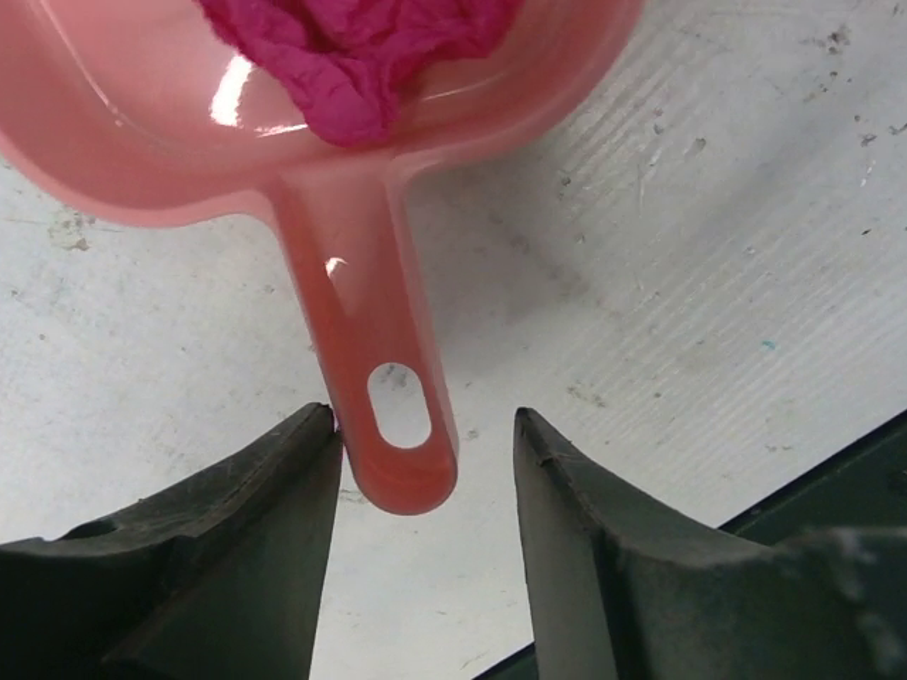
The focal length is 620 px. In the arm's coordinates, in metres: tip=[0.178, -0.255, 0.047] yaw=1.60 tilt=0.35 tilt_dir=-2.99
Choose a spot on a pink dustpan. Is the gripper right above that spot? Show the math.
Pink dustpan: pixel (122, 106)
Going straight down, the gripper lands at: (432, 338)
Gap right in the image ≈ -0.073 m
Gap up in the image ≈ 0.066 m
Image right, in the arm's axes = (cos(yaw), sin(yaw)) = (cos(1.60), sin(1.60)) = (-0.029, 1.000)
Image up, in the arm's axes = (-sin(yaw), cos(yaw)) = (-1.000, -0.029)
Move = gap right × image right + gap up × image up = -0.073 × (-0.029, 1.000) + 0.066 × (-1.000, -0.029) = (-0.064, -0.075) m
Target = tip + move = (0.178, -0.255) + (-0.064, -0.075) = (0.114, -0.330) m
Length of the move = √((-0.064)² + (-0.075)²) = 0.099 m
Lined up (within 0.02 m)? 0.099 ≥ 0.02, so no
